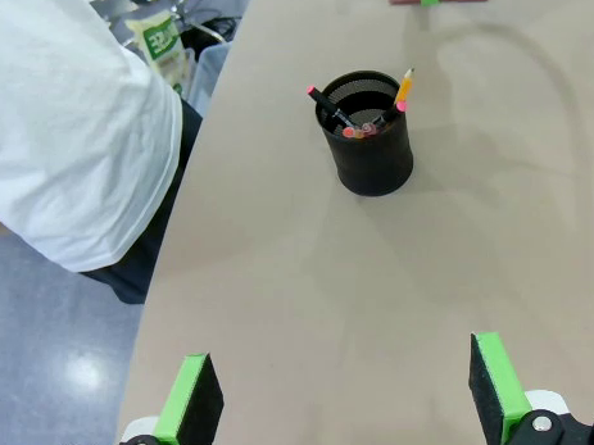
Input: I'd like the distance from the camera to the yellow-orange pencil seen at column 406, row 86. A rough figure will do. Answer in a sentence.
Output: The yellow-orange pencil seen at column 406, row 86 sits about 38 cm away.
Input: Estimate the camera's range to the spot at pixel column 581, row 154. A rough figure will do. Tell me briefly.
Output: Approximately 43 cm.
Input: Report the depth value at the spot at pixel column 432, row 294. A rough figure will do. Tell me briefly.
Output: 41 cm or so.
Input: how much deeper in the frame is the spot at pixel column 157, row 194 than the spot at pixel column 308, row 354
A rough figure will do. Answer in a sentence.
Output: My estimate is 27 cm.
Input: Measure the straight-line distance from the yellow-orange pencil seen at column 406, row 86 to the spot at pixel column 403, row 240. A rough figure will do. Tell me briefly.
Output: 15 cm
